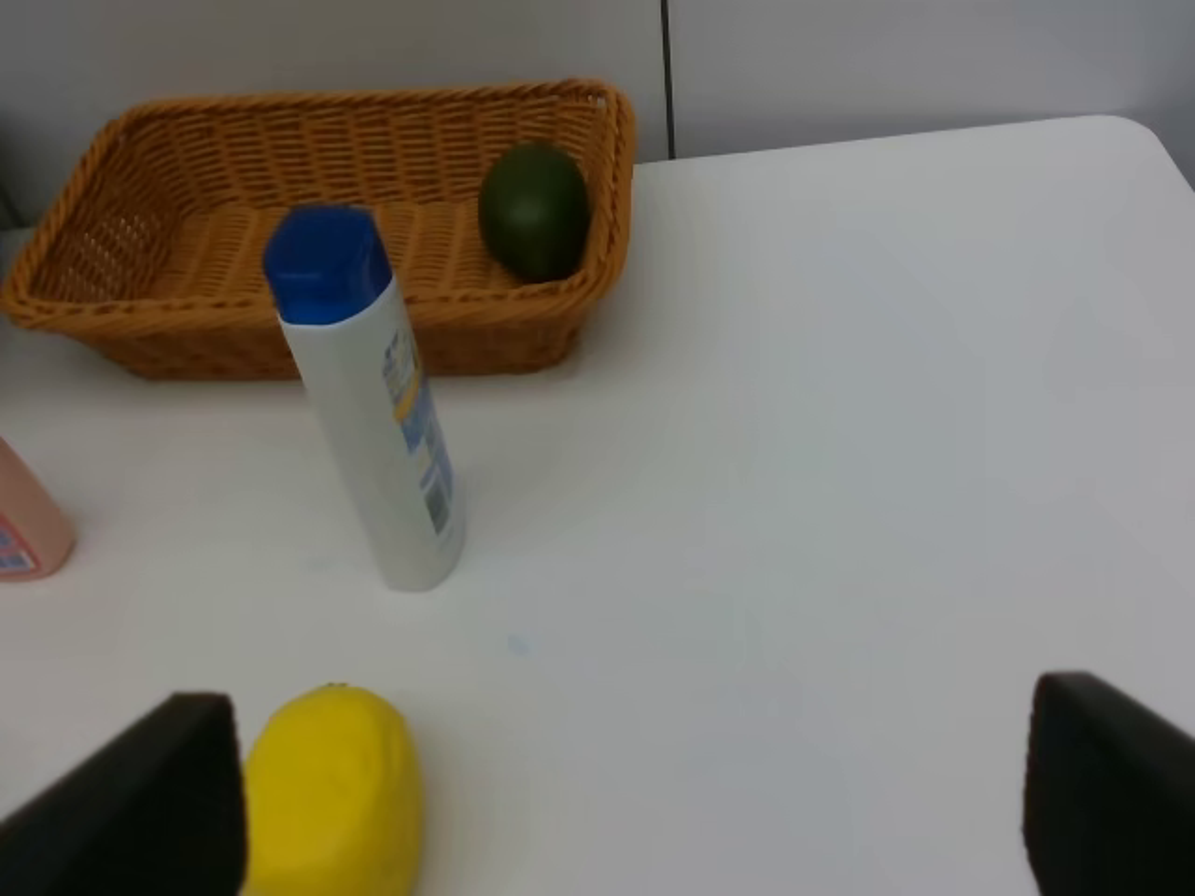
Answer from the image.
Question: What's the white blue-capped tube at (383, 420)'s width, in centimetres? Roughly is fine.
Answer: roughly 4 cm

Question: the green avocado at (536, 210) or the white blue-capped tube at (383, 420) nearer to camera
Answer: the white blue-capped tube

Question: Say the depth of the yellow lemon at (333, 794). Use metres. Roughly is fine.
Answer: roughly 0.36 m

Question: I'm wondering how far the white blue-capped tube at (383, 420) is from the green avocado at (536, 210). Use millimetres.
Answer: roughly 199 mm

